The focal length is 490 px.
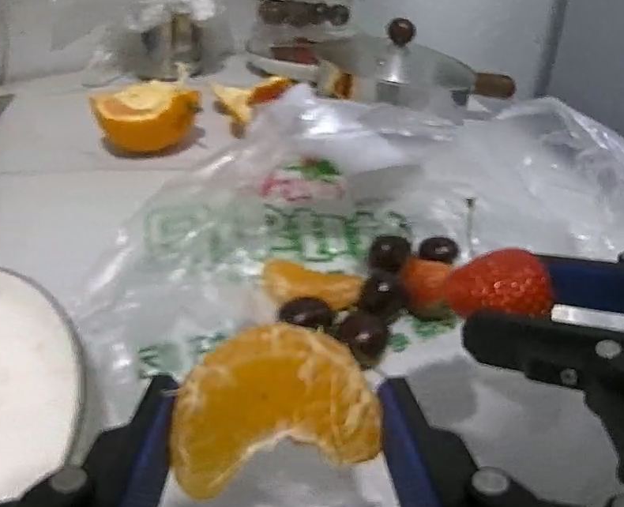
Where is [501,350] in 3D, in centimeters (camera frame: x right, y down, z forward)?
(5.8, 2.9, 13.7)

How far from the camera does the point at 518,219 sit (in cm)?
29.0

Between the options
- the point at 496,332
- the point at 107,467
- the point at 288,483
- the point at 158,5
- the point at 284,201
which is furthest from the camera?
the point at 158,5

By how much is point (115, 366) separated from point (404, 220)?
0.671 ft

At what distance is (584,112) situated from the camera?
23.10 inches

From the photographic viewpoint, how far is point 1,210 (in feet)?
1.013

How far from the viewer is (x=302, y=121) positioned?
0.801 feet

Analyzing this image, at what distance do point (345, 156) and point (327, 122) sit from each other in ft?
0.080

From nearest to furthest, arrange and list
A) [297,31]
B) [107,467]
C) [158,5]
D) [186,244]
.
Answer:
[107,467] → [186,244] → [158,5] → [297,31]

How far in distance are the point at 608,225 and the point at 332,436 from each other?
9.65 inches

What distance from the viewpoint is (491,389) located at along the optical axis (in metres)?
0.232

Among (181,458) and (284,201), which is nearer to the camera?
(181,458)

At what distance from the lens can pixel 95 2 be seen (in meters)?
0.533

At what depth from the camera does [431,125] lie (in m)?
0.263

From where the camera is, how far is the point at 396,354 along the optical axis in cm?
24.6

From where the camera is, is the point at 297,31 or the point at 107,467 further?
the point at 297,31

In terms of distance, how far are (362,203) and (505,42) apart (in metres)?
0.699

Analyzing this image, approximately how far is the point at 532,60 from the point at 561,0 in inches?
5.90

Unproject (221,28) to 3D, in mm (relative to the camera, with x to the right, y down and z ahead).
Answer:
(-115, -297, 582)

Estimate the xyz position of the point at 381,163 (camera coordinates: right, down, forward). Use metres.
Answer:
(0.040, -0.052, 0.277)

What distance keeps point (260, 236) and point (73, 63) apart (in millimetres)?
477

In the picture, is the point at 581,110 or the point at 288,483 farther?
the point at 581,110

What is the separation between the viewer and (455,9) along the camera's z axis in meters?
0.734
